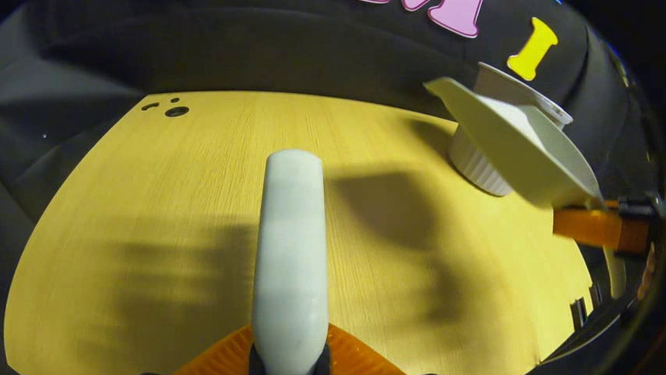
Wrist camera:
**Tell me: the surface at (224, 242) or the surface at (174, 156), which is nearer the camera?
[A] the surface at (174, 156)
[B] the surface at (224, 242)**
[B] the surface at (224, 242)

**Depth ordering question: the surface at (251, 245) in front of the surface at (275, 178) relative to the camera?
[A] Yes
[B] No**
[B] No

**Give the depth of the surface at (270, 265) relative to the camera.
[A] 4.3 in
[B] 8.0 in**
[A] 4.3 in

